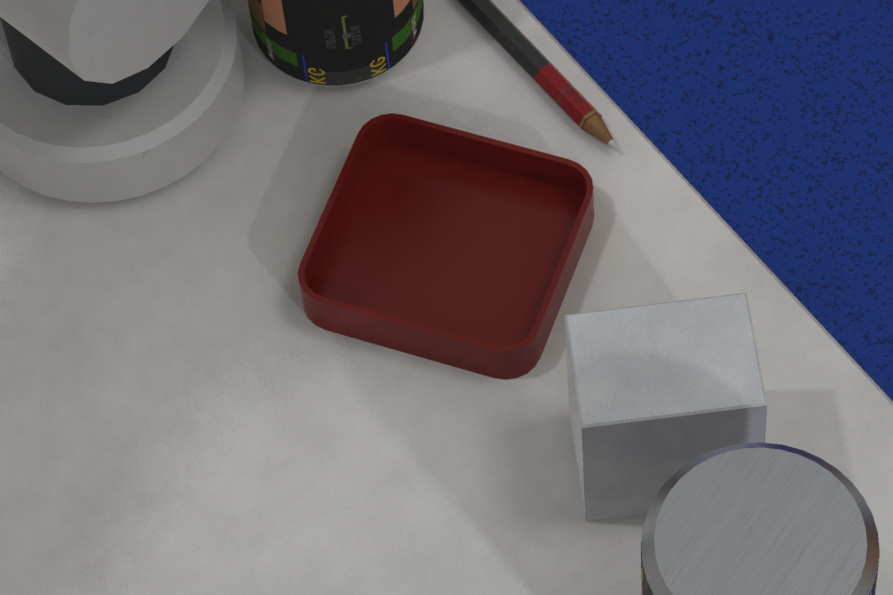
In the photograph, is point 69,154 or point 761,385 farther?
point 69,154

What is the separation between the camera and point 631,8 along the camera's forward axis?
206.8 centimetres

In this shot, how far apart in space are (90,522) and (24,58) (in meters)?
0.173

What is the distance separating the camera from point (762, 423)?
44.07 inches

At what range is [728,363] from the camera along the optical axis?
1.117 meters

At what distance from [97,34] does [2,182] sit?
0.385 feet

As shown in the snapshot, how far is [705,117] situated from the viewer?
202.4 cm

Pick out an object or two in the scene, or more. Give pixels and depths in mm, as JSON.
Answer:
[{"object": "box", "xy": [659, 394], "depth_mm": 1113}]

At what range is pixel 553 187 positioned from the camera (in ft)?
4.055

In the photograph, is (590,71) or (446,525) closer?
(446,525)

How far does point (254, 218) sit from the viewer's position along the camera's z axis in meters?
1.240

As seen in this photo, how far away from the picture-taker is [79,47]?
115.3 cm

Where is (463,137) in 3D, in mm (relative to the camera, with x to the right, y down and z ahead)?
(6, -59, 1230)

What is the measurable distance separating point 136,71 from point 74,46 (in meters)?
0.045

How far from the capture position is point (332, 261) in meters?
1.224

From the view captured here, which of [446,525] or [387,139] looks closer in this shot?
[446,525]

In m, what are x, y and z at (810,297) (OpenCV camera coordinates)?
(0.213, 0.000, 1.954)

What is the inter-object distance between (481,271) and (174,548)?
6.04 inches
